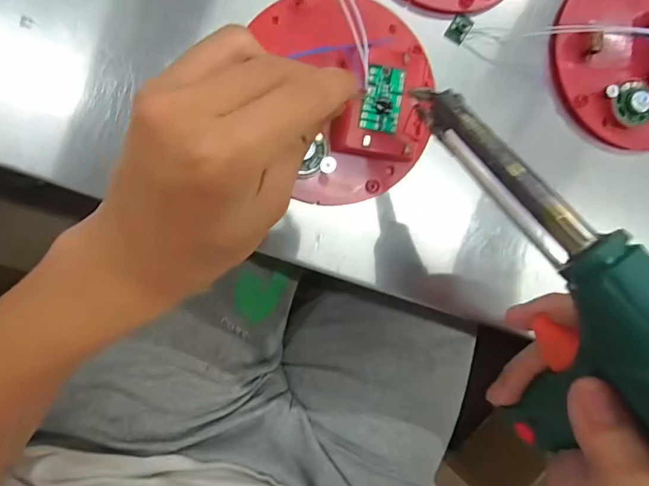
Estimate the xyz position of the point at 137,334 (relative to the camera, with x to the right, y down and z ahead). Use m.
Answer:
(-0.151, 0.072, 0.335)

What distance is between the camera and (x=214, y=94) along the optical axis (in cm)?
15.1

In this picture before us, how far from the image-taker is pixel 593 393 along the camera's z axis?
0.17 metres

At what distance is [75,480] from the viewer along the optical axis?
318 mm

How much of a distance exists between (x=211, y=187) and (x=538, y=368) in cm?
18.6

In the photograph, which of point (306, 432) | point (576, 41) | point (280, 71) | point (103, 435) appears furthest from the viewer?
point (306, 432)

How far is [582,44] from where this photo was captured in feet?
0.86

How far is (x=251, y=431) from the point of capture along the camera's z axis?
379mm

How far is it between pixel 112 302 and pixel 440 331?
1.044 ft

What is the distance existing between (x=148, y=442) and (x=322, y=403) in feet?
0.51

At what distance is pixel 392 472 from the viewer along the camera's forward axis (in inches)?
15.77

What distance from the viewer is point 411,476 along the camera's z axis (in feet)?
1.34

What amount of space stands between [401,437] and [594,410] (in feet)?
0.85

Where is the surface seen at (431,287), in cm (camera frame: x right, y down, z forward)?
(9.0, 3.7, 37.2)

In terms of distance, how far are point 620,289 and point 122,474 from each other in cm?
34.8

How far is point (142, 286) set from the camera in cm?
18.0

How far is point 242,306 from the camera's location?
14.59 inches

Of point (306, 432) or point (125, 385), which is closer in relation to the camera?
point (125, 385)

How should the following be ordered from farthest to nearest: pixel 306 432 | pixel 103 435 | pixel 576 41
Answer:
1. pixel 306 432
2. pixel 103 435
3. pixel 576 41

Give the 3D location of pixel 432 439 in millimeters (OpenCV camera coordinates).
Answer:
(100, 185, 421)

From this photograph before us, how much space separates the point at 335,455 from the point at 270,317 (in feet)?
0.44

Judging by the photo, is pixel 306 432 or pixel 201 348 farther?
pixel 306 432

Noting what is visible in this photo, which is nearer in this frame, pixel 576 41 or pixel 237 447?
pixel 576 41
